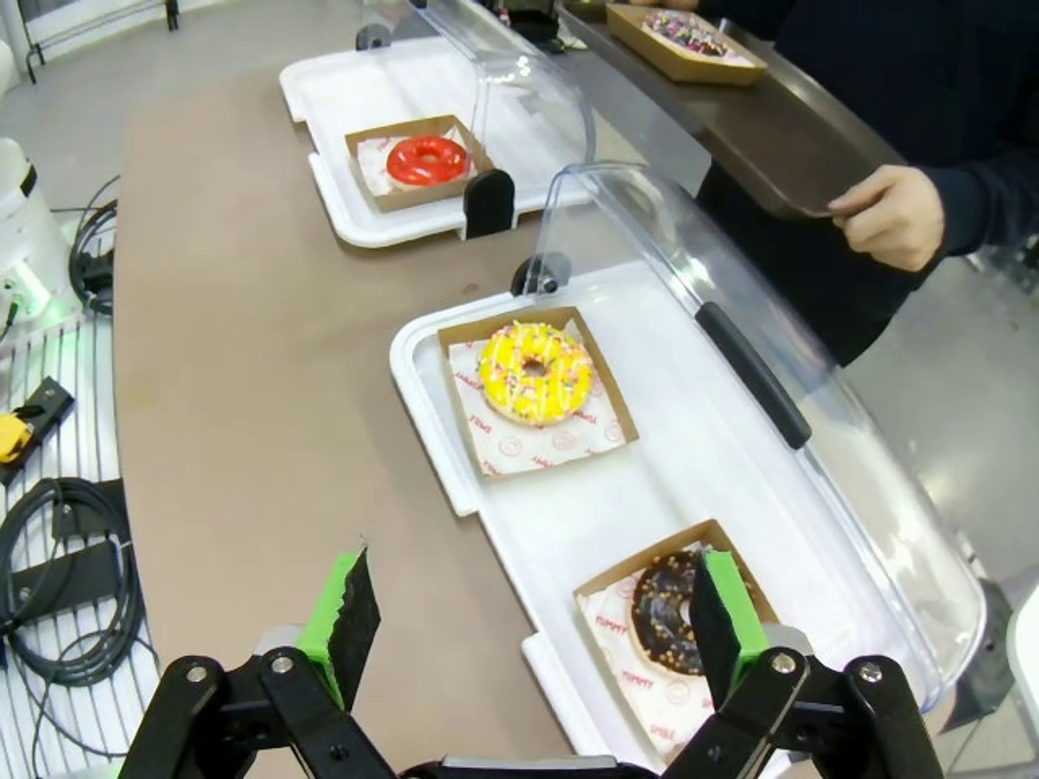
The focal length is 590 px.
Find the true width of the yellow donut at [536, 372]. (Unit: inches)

3.6 inches

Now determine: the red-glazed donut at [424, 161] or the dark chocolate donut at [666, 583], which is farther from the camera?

the red-glazed donut

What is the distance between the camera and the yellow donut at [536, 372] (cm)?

47.9 centimetres

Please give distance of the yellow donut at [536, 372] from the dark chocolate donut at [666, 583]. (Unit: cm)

19.7 centimetres

